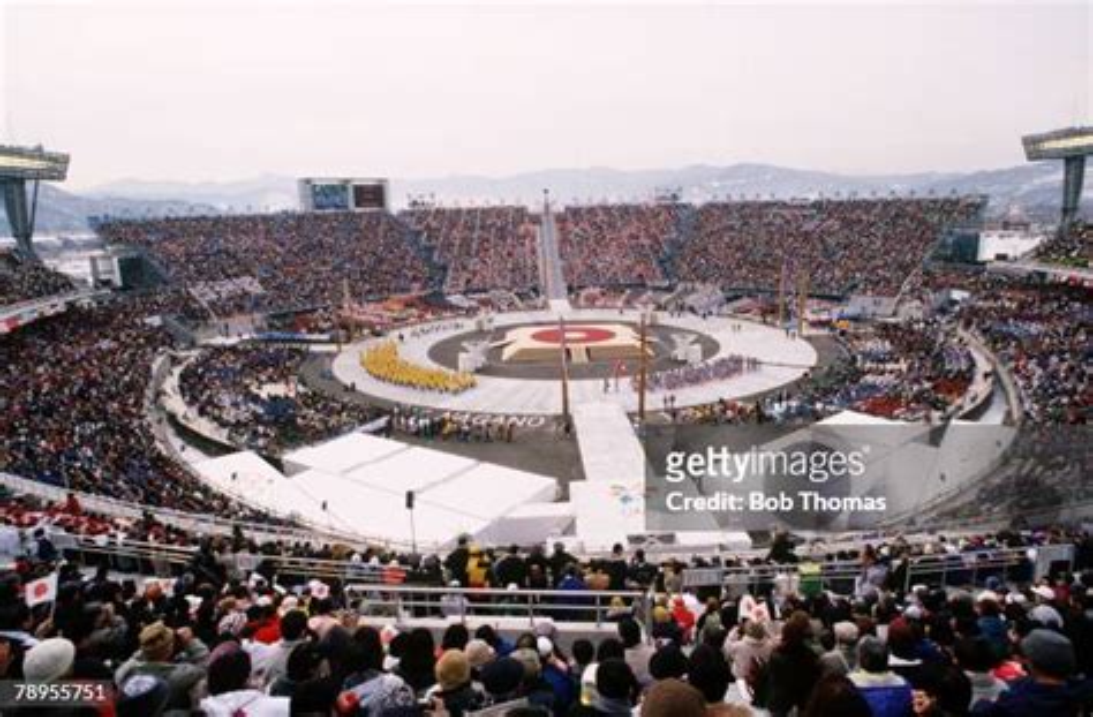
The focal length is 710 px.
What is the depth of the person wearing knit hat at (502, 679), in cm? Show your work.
Endpoints: (501, 657), (501, 702)
True span ≈ 32.7 cm
Span in pixels = 702 − 657 = 45 px
Distance from the camera = focal length × true span ÷ span in pixels = 710 × 32.7 ÷ 45 = 515.9 cm
